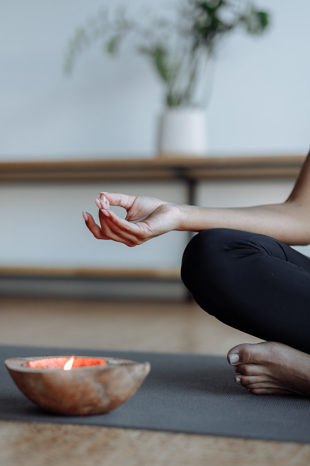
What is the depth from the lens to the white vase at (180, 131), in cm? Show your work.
Opposite edges: (183, 107), (183, 155)
Actual span across the line of sight ≈ 12.9 cm
Apparent span = 155 - 107 = 48 px
Focal length ≈ 1190 px
Depth = focal length · actual span / apparent span = 1190 · 12.9 / 48 = 319.8 cm
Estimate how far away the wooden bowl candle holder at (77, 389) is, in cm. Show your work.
Opposite edges: (7, 369), (150, 369)
Actual span across the line of sight ≈ 17.5 cm
Apparent span = 150 - 7 = 143 px
Depth = focal length · actual span / apparent span = 1190 · 17.5 / 143 = 145.6 cm
